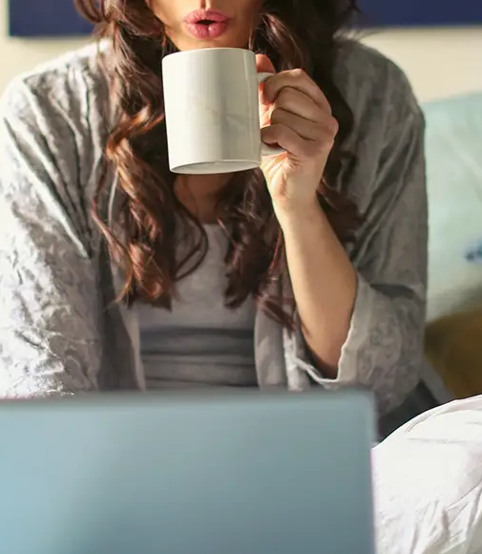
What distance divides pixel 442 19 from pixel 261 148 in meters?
1.06

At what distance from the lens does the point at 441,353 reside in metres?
1.74

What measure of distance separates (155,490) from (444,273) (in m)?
1.25

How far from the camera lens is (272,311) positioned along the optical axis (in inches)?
59.6

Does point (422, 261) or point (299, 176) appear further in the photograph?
point (422, 261)

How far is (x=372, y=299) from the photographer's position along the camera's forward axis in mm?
1485

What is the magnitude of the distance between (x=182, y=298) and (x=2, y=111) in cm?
33

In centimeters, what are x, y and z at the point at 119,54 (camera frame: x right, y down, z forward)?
(-14, -27, 153)

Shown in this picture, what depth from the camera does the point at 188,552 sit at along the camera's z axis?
70 centimetres

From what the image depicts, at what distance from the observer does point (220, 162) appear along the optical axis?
3.75 ft

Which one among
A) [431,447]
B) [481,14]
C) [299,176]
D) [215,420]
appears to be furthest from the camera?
[481,14]

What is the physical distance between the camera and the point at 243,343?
1.57m

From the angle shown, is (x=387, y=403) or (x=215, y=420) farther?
(x=387, y=403)

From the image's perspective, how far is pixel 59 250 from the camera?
150 cm

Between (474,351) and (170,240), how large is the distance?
447 millimetres

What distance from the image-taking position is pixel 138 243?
151 centimetres

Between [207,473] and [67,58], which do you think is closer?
[207,473]

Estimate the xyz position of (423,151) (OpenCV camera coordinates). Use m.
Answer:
(0.23, -0.16, 1.64)

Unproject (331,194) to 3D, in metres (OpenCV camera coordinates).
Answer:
(0.11, -0.10, 1.56)

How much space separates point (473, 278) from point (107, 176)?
595mm

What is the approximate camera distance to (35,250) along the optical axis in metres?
1.49

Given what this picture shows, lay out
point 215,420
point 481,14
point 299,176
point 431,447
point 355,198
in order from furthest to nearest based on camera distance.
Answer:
1. point 481,14
2. point 355,198
3. point 299,176
4. point 431,447
5. point 215,420

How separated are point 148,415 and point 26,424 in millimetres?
63
